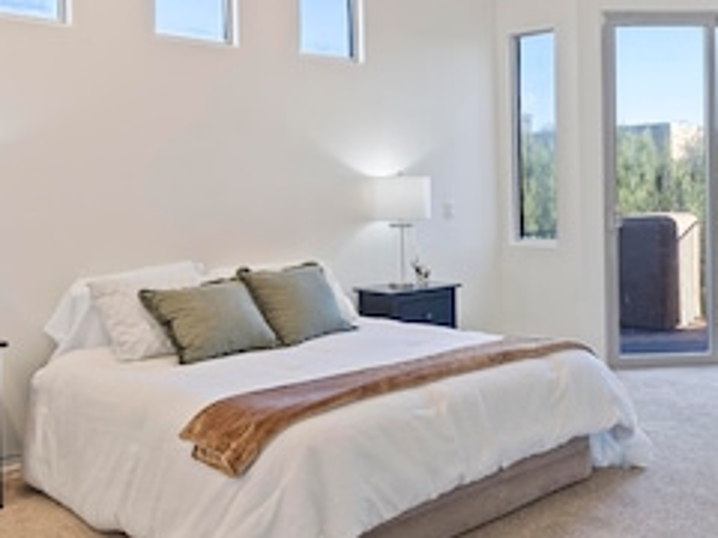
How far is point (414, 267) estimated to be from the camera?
595 centimetres

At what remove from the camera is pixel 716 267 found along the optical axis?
19.3 ft

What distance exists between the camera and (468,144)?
6246mm

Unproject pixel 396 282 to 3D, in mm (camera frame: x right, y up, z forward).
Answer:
(285, -80, 5847)

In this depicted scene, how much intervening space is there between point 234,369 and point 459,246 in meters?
2.83

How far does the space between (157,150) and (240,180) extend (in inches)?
19.9

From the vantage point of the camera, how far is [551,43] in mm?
6048

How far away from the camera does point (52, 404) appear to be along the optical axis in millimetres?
4041

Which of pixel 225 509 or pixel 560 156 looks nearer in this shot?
pixel 225 509

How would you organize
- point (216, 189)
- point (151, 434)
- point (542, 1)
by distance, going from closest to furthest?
point (151, 434) < point (216, 189) < point (542, 1)

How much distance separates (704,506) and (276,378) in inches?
69.7

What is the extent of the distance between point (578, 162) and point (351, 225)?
5.44ft

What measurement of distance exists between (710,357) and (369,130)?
9.48 feet

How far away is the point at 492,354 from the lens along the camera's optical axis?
11.8ft

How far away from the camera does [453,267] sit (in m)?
6.20

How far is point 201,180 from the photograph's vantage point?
501 cm

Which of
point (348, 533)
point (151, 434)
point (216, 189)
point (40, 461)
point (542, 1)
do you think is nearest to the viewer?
point (348, 533)

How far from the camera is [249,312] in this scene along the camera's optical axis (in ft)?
13.9

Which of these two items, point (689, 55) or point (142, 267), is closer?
point (142, 267)

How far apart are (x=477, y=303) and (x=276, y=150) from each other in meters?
1.96

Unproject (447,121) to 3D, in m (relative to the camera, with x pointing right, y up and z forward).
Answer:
(0.65, 1.06, 6.11)

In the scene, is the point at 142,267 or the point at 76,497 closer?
the point at 76,497

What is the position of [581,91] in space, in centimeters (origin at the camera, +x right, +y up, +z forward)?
(158, 126, 585)
